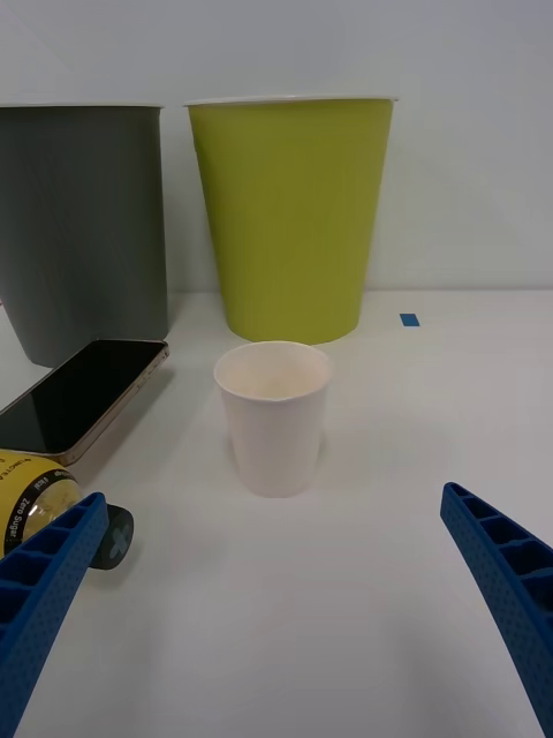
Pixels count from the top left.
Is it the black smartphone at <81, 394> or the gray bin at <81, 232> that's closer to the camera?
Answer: The black smartphone
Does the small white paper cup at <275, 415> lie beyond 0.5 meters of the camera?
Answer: No
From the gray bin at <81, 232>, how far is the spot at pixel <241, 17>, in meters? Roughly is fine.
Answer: 0.30 meters
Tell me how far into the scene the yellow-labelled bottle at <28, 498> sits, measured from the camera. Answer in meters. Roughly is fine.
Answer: 0.21 meters
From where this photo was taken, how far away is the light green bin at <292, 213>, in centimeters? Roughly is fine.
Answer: 40 centimeters
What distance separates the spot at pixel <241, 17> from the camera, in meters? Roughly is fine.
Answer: 0.48 meters
